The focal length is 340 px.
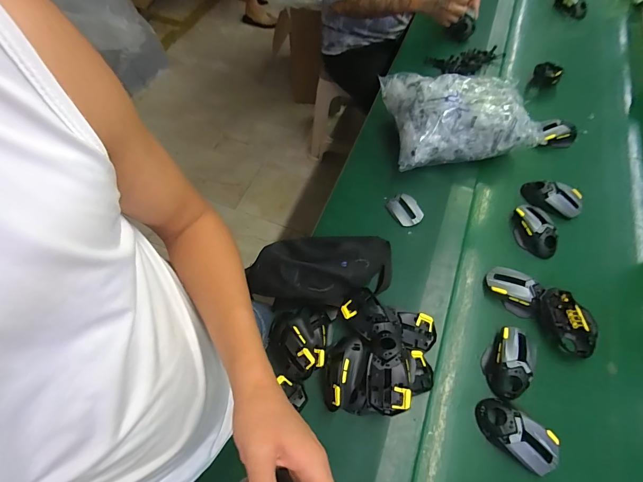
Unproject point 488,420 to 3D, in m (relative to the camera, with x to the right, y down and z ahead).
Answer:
(0.258, 0.278, 0.519)

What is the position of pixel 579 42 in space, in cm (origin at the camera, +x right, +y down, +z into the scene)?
(85.3, -65.6, 110.9)

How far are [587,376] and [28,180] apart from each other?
0.766 m

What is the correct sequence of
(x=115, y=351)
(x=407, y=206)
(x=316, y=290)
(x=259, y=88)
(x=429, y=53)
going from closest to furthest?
1. (x=115, y=351)
2. (x=316, y=290)
3. (x=407, y=206)
4. (x=429, y=53)
5. (x=259, y=88)

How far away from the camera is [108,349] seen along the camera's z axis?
0.259 m

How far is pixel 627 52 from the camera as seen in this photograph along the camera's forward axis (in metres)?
1.068

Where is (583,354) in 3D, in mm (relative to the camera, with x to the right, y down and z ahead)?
(442, 192, 565)

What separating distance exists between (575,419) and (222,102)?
1.986 m

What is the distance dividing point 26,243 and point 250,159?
1.619m

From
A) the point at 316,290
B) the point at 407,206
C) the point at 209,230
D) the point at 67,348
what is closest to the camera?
the point at 67,348

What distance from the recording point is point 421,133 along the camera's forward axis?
0.702 metres

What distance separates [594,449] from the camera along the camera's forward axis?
511 millimetres

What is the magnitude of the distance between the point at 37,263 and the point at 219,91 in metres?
1.979

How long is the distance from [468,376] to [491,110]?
527mm

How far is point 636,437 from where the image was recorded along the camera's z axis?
0.513 metres

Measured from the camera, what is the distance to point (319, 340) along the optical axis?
1.887 ft

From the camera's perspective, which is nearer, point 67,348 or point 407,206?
point 67,348

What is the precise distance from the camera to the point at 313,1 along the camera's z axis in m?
1.297

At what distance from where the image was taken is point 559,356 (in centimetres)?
58.2

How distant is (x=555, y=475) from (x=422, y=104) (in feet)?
2.243

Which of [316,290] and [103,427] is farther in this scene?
[316,290]

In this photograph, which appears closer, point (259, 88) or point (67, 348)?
point (67, 348)

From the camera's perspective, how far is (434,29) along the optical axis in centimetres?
97.6
